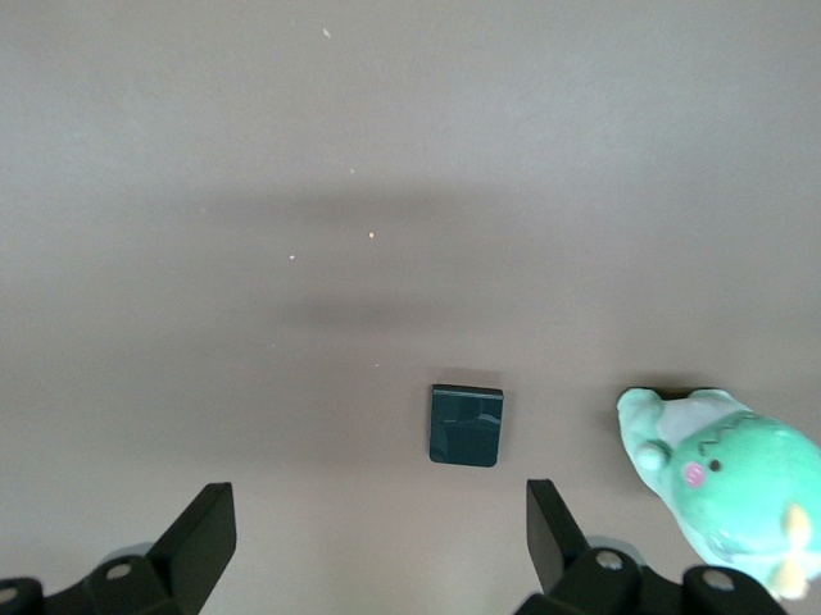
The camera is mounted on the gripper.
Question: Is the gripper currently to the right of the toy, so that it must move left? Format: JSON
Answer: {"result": false}

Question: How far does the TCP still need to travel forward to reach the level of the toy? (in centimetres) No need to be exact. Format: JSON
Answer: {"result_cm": 15}

